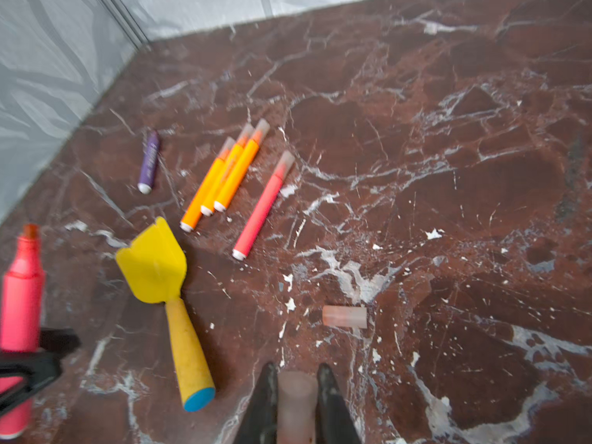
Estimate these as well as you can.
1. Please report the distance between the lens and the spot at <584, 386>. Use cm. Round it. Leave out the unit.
17
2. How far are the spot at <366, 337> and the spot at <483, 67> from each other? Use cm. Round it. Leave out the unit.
31
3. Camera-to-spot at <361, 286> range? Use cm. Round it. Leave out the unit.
23
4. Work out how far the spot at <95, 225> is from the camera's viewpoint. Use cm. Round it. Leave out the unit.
39
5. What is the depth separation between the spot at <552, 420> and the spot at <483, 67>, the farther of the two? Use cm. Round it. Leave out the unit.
14
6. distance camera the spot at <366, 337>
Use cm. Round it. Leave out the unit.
21
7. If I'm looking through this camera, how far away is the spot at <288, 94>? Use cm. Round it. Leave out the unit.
39
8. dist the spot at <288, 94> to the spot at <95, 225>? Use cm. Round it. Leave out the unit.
34
